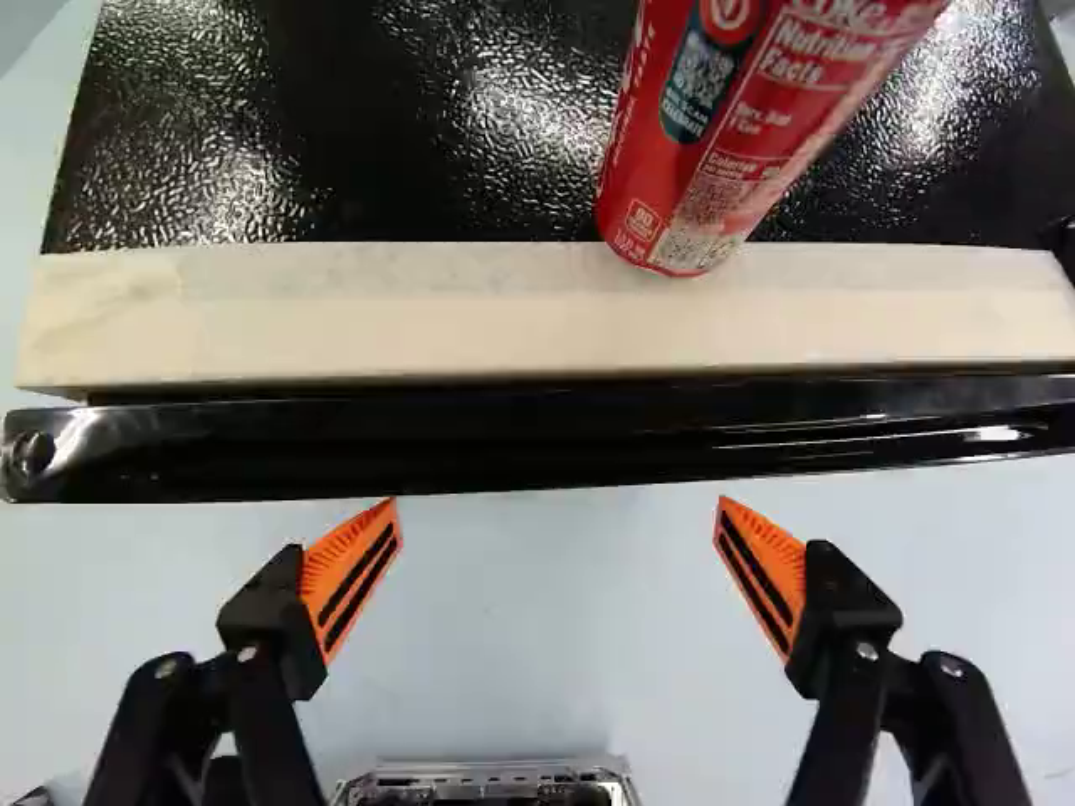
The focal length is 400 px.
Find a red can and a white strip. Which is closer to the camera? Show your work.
Red can: pixel (763, 108), depth ≈ 8.4 cm
White strip: pixel (281, 311), depth ≈ 13.9 cm
Compare the depths: 8.4 < 13.9
Answer: red can
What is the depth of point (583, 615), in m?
0.931
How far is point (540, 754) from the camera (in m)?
0.837
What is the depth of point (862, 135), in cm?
17.2
